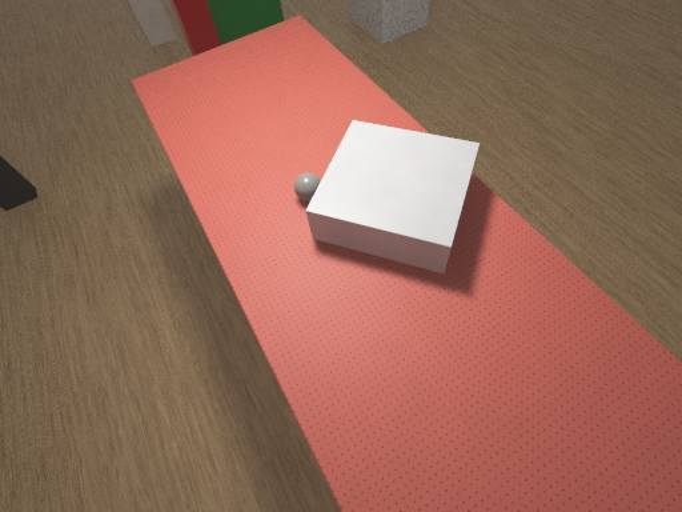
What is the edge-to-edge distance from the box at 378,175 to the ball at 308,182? 0.7 inches
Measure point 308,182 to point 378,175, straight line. 5.6 inches
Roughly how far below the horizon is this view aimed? 58°
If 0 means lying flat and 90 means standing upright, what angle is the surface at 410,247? 90°
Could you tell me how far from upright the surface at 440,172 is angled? 90°
